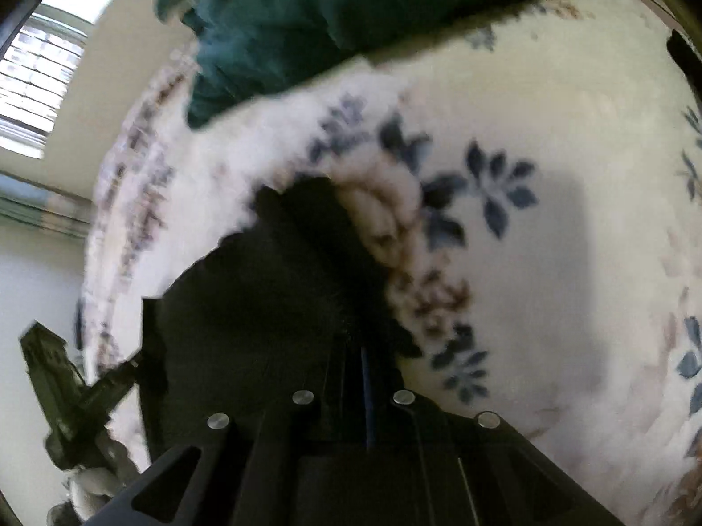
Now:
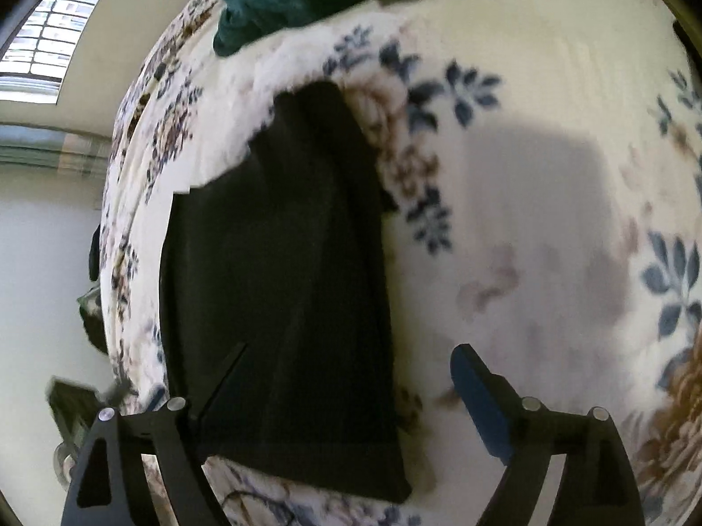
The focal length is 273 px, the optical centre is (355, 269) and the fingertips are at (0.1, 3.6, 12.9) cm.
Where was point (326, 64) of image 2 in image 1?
[311, 146]
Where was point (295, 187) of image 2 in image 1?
[287, 321]
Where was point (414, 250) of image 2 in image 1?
[442, 401]
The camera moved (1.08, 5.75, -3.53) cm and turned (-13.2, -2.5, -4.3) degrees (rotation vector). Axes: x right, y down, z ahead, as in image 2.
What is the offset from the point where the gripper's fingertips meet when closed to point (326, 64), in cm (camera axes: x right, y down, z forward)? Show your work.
Same point in image 1: (311, 146)
Lens distortion: too large to triangulate
Depth: about 21.4 cm
Right of the camera: about -2.9 cm
Down from the camera: about -20.4 cm
From the fingertips = (right, down, depth) - fingertips = (-2.9, -20.4, 21.4) - (0.1, 3.6, 12.9) = (-3.0, -24.0, 8.5) cm
Between the fingers? no
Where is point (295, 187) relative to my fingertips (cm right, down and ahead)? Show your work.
Same point in image 1: (287, 321)
Lens distortion: too large to triangulate
Depth: about 21.2 cm
Right of the camera: about -5.0 cm
Down from the camera: about -6.7 cm
From the fingertips = (right, down, depth) - fingertips = (-5.0, -6.7, 21.2) - (0.1, 3.6, 12.9) = (-5.1, -10.3, 8.3) cm
Between the fingers? no
